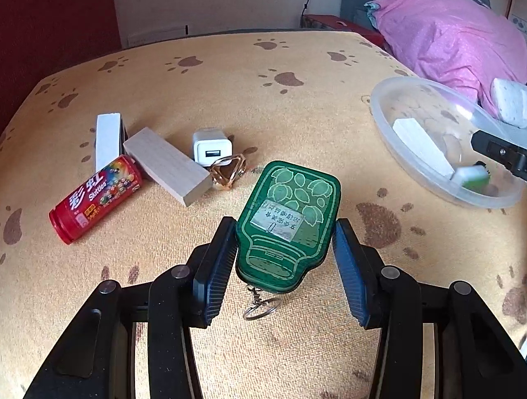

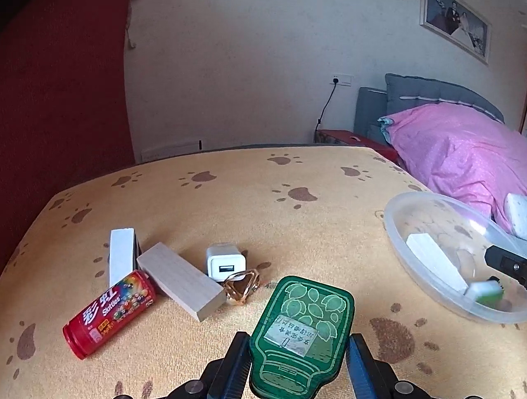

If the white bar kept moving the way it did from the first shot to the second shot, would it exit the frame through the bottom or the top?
The bottom.

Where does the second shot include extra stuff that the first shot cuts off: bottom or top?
Top.

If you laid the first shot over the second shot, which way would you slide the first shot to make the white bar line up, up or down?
Down.

